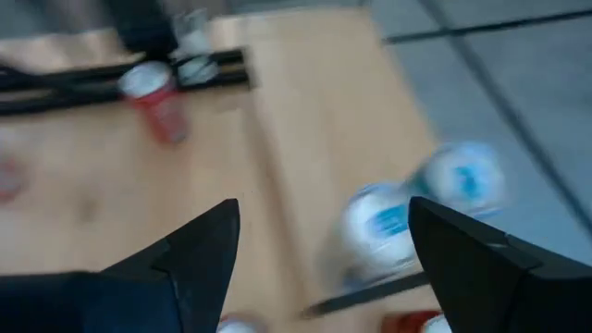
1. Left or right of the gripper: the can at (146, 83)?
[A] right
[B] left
B
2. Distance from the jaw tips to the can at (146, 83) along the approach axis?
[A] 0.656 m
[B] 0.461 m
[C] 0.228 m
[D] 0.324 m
D
